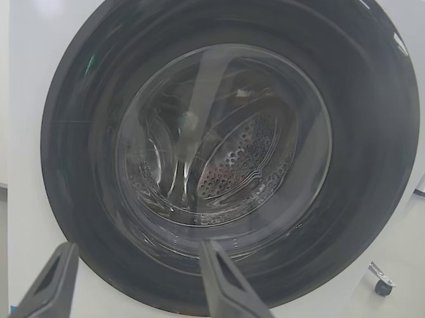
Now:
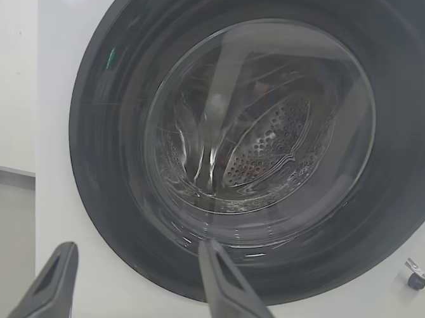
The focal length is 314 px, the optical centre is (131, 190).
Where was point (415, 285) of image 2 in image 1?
[382, 291]
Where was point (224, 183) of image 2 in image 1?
[196, 196]
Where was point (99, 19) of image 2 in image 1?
[71, 37]
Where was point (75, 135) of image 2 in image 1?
[47, 149]
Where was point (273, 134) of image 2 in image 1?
[243, 149]
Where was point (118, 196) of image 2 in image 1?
[91, 209]
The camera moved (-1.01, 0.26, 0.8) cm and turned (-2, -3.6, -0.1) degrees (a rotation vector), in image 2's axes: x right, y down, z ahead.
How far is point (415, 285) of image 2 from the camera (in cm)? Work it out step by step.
Match in image 1: (382, 291)
Lens distortion: too large to triangulate
Depth by eye ~ 101.2 cm
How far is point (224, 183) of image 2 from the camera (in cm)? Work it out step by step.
Match in image 1: (196, 196)
Lens distortion: small
With the camera's turn undone = (196, 196) rotated by (2, 3.6, 0.1) degrees = (217, 185)
Shift in x = 217 - 224 = -7 px, too small to triangulate
Depth by eye ~ 42.3 cm
